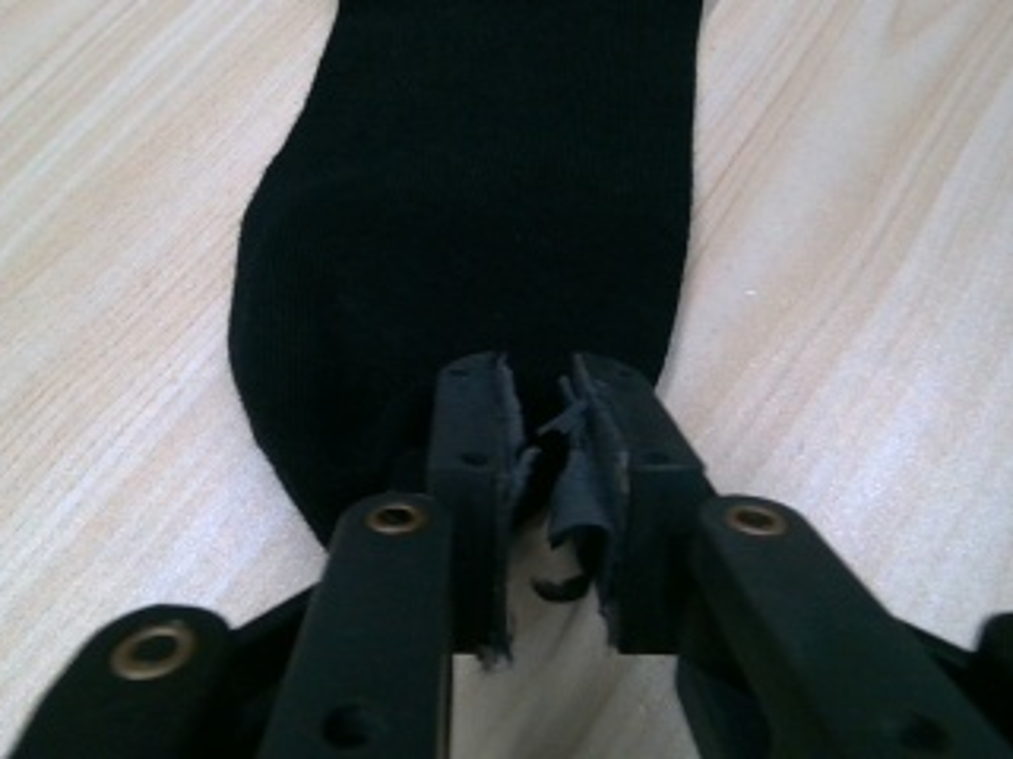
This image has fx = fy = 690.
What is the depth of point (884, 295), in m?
0.123
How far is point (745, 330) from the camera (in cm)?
12.2
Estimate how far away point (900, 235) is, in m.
0.128
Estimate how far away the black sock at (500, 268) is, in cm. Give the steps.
True size ≈ 8.0 cm
Endpoints: (239, 268), (682, 268)
Size in the image = 682 − 239 = 443 px
Depth = focal length × true size / size in the image = 690 × 8.0 / 443 = 12.5 cm
